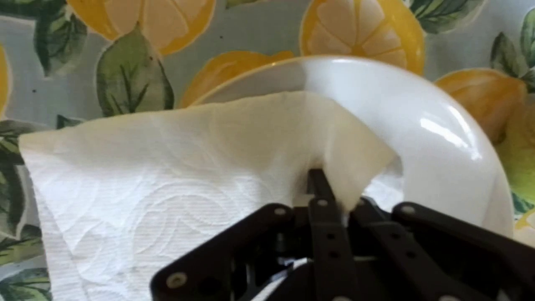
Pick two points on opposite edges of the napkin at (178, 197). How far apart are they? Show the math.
True size ≈ 18.1 cm
Edges: (41, 226), (394, 152)
Size in pixels = sqrt((394 - 41)^2 + (226 - 152)^2) = 361 px
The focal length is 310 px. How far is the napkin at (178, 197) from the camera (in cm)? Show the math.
Distance = focal length * true size / size in pixels = 310 * 18.1 / 361 = 15.5 cm
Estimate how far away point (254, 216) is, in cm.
11.8
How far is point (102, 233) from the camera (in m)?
0.159
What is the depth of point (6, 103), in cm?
15.1
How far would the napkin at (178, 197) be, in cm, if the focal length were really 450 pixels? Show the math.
Distance = focal length * true size / size in pixels = 450 * 18.1 / 361 = 22.6 cm
